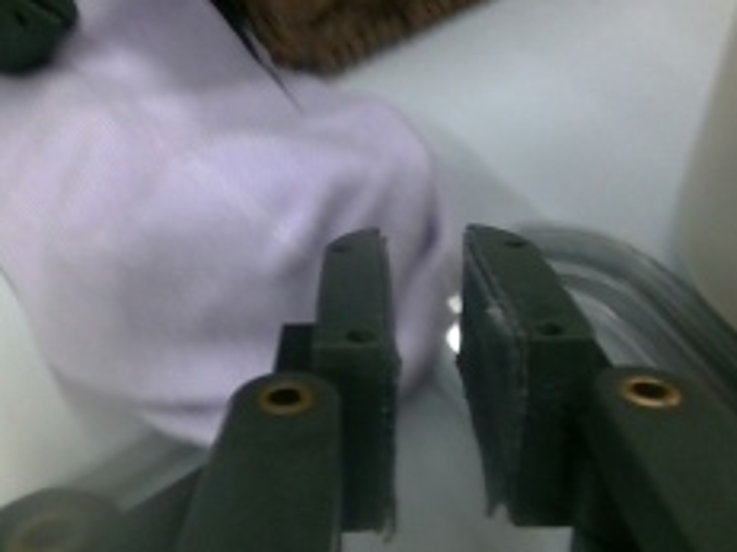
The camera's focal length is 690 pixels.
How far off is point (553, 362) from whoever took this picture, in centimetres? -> 7.4 cm.
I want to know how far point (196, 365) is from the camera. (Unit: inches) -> 4.2 in.
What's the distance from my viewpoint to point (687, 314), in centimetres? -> 12.8 cm.
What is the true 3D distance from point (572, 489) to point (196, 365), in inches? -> 2.3 in.
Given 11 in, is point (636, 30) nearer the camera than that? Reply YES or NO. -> YES.
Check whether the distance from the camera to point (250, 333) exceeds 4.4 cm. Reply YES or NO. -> YES.
